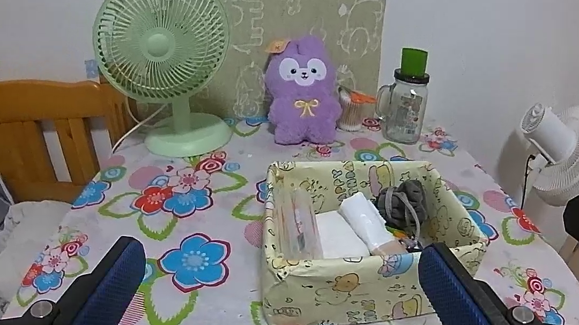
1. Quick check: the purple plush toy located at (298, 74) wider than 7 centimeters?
yes
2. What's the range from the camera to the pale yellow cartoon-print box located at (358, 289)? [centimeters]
I'd say 24.3 centimeters.
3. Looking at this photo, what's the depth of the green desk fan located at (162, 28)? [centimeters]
It's 43.2 centimeters away.
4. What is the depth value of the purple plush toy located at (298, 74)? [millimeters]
Roughly 612 millimeters from the viewpoint.
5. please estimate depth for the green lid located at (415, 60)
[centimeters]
Roughly 56.8 centimeters.
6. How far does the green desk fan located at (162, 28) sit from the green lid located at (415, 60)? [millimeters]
About 443 millimeters.
